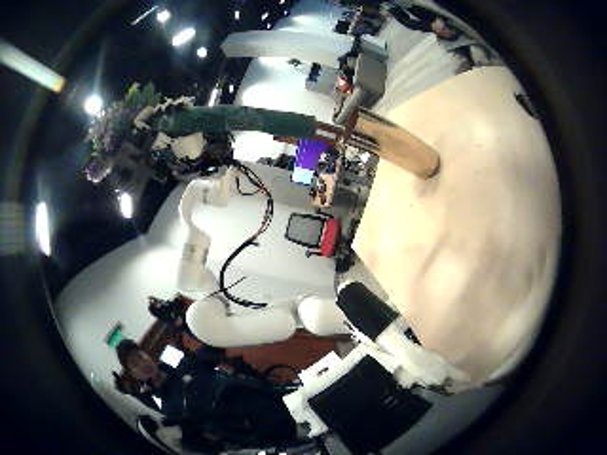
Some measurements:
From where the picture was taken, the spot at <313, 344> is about 128 centimetres away.
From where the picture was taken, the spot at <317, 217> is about 205 centimetres away.
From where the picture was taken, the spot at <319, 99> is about 322 centimetres away.
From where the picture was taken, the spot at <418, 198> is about 36 centimetres away.
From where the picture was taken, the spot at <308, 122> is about 17 centimetres away.
